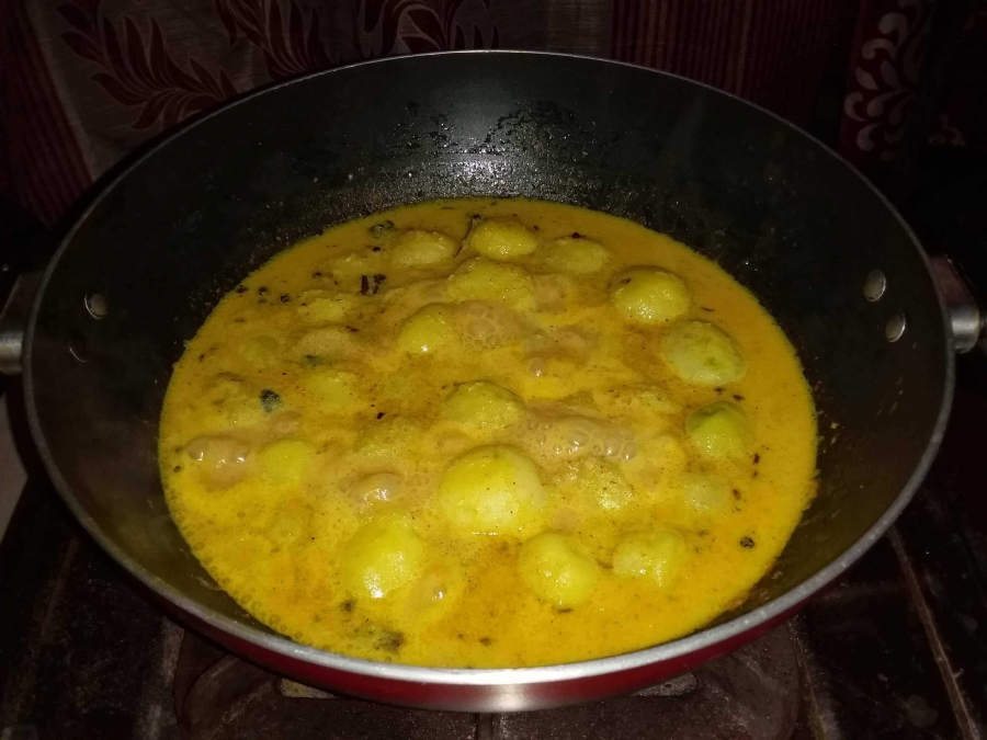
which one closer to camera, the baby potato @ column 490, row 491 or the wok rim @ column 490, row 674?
the wok rim
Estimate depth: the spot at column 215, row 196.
48.9 cm
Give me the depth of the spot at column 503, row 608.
39.8 cm
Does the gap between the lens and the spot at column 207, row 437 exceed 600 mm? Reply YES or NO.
NO
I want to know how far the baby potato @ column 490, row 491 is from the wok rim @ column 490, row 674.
11.1 cm
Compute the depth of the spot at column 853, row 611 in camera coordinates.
41.6 cm
